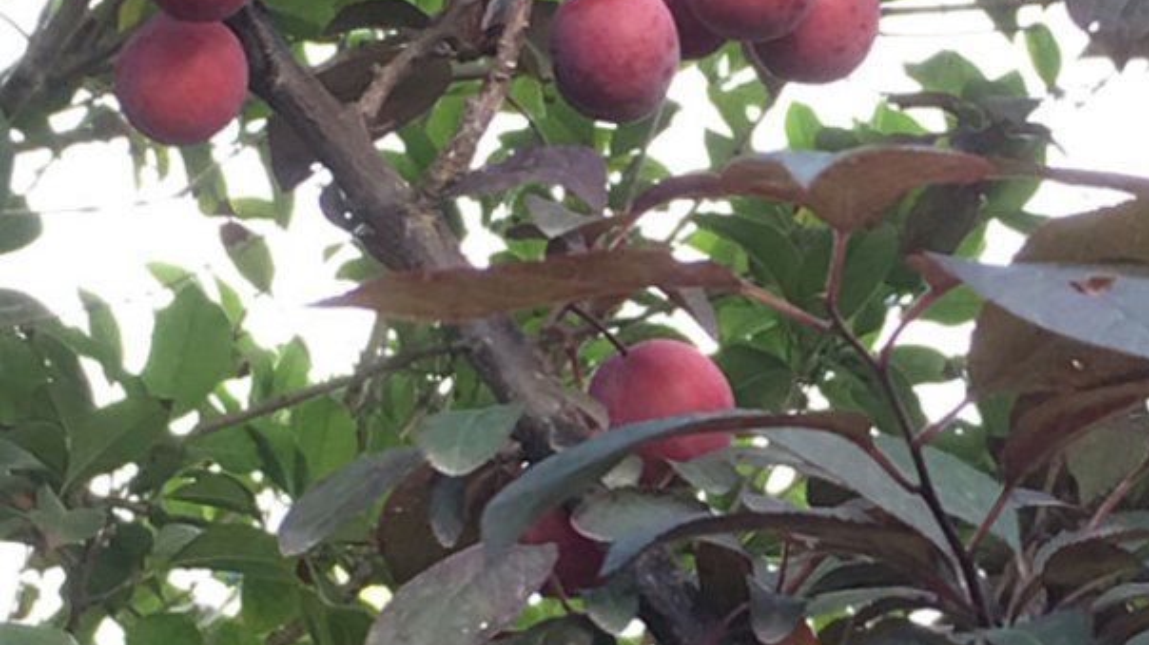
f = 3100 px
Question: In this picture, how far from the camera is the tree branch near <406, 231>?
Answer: The tree branch near <406, 231> sits about 614 mm away.

